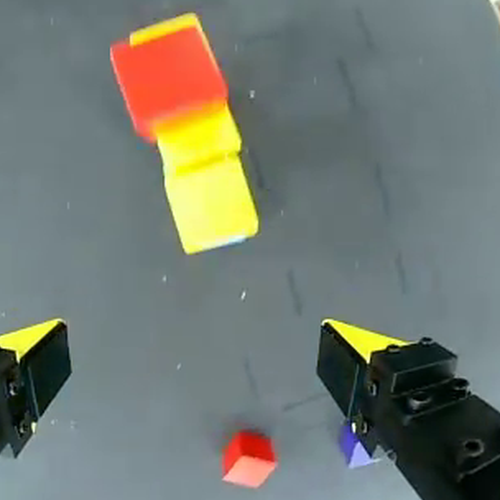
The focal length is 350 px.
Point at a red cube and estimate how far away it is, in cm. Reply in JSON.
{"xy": [249, 462], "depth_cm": 19.4}
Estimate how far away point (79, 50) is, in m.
0.217
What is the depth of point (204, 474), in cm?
22.6
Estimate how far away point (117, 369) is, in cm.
22.3
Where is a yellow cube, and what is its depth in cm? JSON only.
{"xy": [212, 206], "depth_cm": 13.0}
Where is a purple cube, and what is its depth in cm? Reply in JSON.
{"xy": [351, 446], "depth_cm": 20.4}
